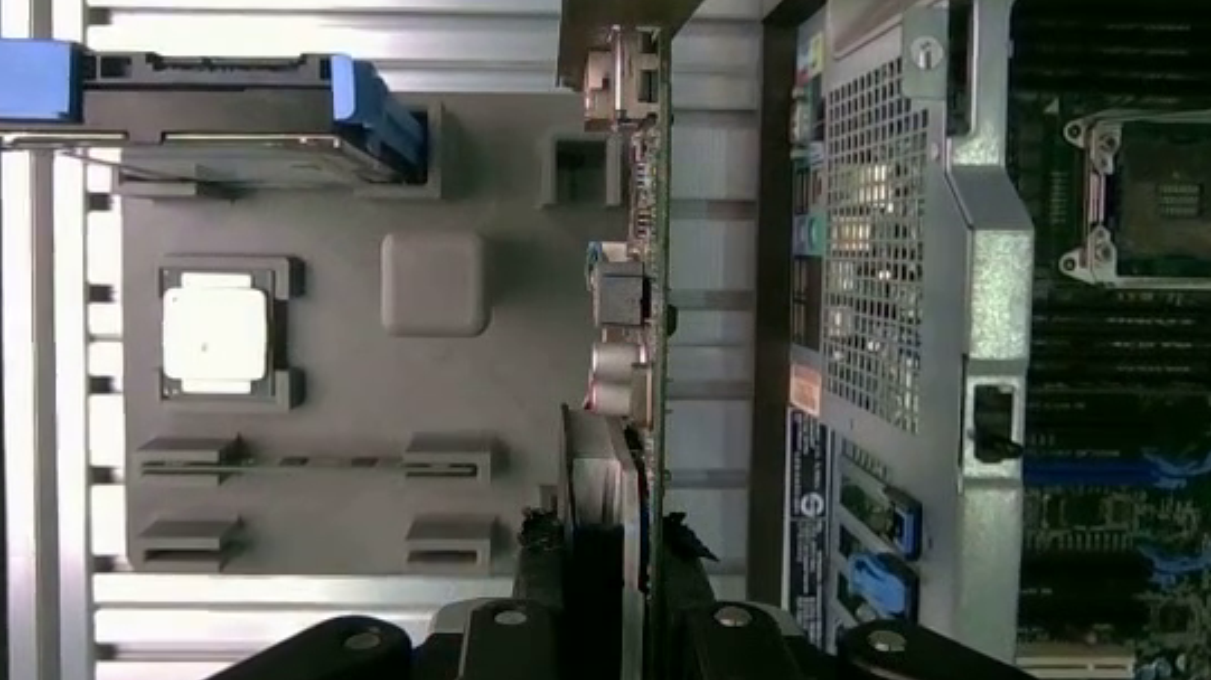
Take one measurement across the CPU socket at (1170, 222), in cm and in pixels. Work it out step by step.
True size ~ 7.4 cm
Edges: (1170, 112), (1170, 287)
Apparent size = 287 - 112 = 175 px
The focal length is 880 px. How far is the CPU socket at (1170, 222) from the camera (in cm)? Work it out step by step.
Distance from the camera = focal length * true size / apparent size = 880 * 7.4 / 175 = 37.2 cm
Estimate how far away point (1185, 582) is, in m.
0.378
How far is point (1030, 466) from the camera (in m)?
0.373
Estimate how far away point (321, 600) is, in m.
0.390
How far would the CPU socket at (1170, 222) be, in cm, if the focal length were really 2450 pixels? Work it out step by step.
Distance from the camera = focal length * true size / apparent size = 2450 * 7.4 / 175 = 103.6 cm
